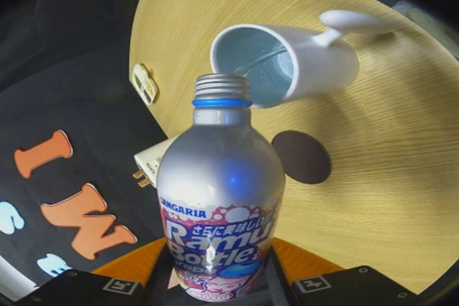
Prompt: If objects in the photo were listed from top to bottom, which of the white cup or the bottle at (221, 174) would come earlier?
Response: the white cup

Prompt: Bucketing x into two bins where bin 0 is the left half, which does the white cup fall in, column 0 or column 1?
Response: column 1

Prompt: With left and right reversed by mistake, which of the white cup or the bottle at (221, 174) would be picked as 'the one on the left'?
Response: the white cup

